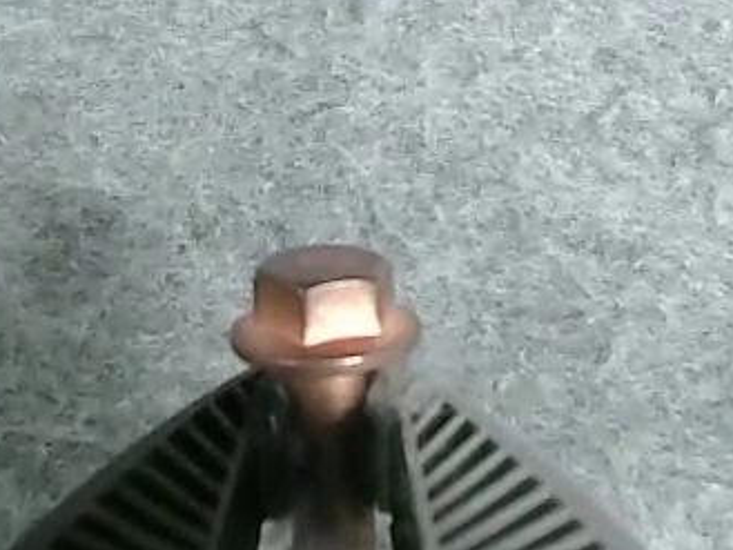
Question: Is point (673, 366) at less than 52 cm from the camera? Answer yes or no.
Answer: yes

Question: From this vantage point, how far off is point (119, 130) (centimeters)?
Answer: Approximately 21.7 cm.

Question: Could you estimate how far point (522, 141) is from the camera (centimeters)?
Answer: Approximately 23.5 cm.

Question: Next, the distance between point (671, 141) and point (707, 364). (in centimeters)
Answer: About 5.8 cm.

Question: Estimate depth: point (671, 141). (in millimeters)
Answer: Around 243 mm.

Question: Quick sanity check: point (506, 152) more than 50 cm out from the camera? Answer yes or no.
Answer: no

